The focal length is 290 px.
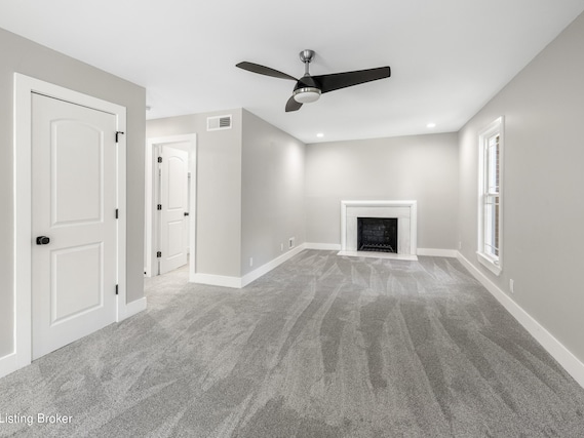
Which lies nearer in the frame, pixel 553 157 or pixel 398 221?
pixel 553 157

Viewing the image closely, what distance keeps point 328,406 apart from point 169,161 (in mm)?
4474

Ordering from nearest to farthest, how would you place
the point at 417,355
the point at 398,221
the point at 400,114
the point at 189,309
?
the point at 417,355
the point at 189,309
the point at 400,114
the point at 398,221

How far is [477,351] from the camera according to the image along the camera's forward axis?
2436 mm

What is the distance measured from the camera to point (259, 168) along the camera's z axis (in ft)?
15.3

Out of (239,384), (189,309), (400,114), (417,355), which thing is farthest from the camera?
(400,114)

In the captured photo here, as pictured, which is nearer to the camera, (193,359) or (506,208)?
(193,359)

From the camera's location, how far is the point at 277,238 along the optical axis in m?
5.50

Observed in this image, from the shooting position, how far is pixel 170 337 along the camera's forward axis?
2.65 meters

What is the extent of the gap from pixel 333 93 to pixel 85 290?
11.2 ft

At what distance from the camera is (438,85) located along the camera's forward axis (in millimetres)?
3421

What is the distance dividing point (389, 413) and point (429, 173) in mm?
5461

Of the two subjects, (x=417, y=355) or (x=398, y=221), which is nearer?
(x=417, y=355)

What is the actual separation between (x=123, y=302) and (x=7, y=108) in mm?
1957

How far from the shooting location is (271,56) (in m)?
2.63

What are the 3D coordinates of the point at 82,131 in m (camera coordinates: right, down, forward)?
(-1.90, -0.79, 2.60)

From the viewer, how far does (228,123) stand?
4.16 m

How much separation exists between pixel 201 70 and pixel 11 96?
1.52 meters

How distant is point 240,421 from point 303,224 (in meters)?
5.51

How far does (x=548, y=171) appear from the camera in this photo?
2.51m

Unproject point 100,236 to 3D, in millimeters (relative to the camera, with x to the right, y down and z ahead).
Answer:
(-1865, 169, 2788)

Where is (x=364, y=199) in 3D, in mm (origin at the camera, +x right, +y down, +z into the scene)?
(1650, -445, 6690)

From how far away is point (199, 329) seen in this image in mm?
2823
